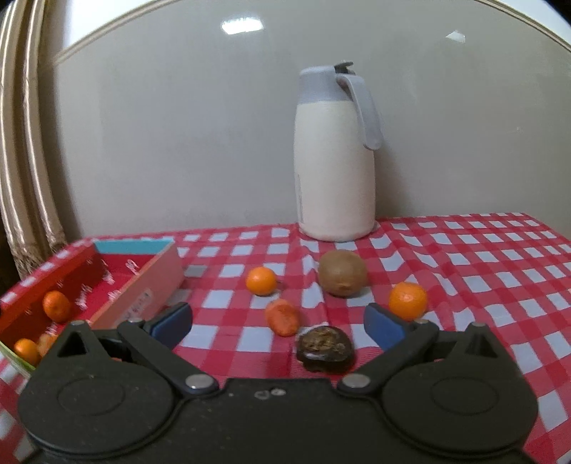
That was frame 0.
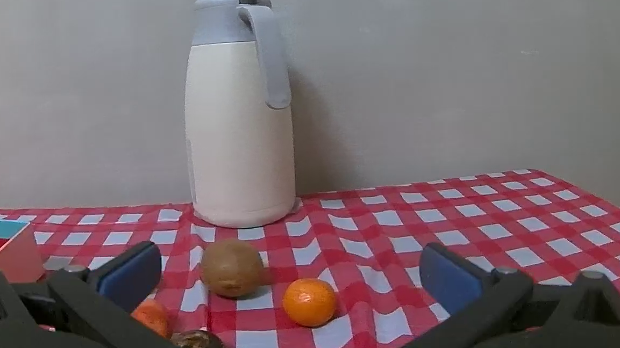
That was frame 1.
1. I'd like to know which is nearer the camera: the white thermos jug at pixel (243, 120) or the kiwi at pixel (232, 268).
I'd say the kiwi.
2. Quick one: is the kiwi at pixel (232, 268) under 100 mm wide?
Yep.
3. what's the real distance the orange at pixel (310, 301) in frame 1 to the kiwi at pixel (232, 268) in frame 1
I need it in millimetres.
Around 70 mm.
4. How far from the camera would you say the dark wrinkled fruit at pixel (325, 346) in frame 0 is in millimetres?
About 177 mm.
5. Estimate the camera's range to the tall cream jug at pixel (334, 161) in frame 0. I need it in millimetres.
About 342 mm.
